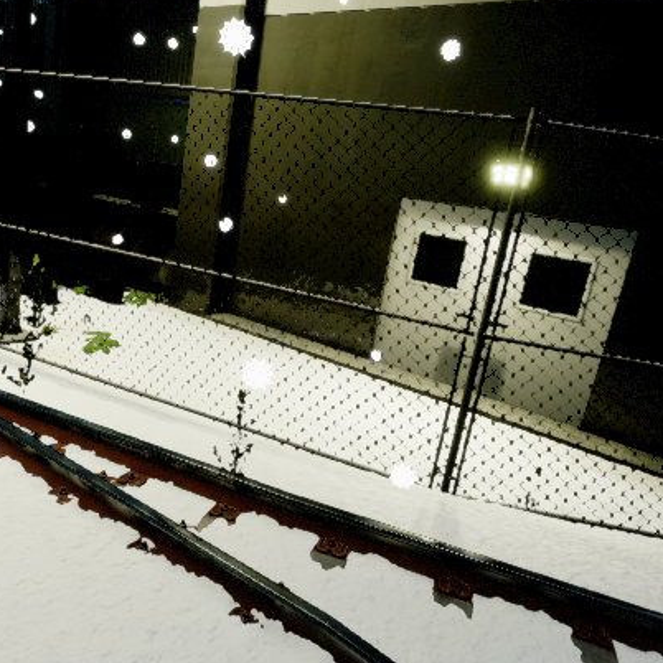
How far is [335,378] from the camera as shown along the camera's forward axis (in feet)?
23.9

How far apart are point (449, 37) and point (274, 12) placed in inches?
121

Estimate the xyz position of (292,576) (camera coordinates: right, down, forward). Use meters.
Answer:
(-0.23, 1.39, 3.03)

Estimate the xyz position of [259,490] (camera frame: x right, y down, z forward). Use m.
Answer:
(-0.48, 1.05, 3.50)

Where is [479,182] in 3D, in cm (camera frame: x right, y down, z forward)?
(193, -197, 702)

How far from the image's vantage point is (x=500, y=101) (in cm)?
677

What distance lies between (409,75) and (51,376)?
6.02m

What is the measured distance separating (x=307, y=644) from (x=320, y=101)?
12.3 feet

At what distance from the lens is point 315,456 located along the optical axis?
15.6ft

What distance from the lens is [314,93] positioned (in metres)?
8.13

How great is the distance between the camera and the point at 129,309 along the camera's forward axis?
8.96 meters

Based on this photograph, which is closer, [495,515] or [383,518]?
[383,518]

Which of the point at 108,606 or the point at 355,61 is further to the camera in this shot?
the point at 355,61

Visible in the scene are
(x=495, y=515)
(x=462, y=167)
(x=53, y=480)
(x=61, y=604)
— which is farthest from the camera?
(x=462, y=167)

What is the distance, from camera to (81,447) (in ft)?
12.9

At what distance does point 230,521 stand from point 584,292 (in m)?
5.23

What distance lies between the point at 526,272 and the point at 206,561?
552 cm

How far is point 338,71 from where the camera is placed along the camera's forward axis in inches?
310

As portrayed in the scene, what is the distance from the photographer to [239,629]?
8.54 ft

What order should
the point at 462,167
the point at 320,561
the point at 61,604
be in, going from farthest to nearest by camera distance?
the point at 462,167 > the point at 320,561 > the point at 61,604

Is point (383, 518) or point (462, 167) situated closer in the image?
point (383, 518)

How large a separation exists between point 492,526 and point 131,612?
8.36 ft

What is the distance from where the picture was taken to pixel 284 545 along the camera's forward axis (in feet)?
10.7
